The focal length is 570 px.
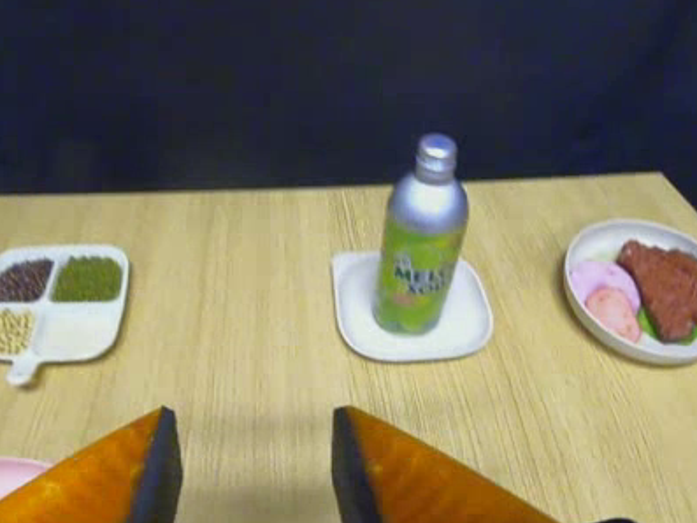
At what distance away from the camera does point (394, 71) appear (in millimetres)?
637

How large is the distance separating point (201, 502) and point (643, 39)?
73.5cm

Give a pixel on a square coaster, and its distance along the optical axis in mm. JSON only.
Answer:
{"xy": [457, 336], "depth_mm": 492}

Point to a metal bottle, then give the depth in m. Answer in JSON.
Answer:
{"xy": [422, 239], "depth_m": 0.404}

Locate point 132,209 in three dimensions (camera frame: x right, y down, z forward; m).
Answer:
(-0.252, -0.066, 0.640)

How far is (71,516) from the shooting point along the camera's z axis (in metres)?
0.09

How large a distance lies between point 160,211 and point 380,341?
320 mm

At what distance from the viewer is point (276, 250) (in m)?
0.59

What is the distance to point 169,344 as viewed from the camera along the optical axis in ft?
1.58

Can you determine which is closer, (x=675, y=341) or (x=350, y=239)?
(x=675, y=341)

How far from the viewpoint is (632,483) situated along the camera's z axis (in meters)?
0.37

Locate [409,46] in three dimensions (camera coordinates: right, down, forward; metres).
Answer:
(0.077, -0.277, 0.613)

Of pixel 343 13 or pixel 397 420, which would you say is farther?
pixel 343 13

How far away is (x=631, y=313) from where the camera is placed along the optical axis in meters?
0.48

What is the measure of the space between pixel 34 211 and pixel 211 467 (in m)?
0.44

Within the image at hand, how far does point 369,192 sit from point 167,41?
1.038 feet

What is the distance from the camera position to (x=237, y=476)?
0.39 metres

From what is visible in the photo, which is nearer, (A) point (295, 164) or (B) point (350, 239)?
(B) point (350, 239)

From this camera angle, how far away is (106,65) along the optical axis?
61.5 cm
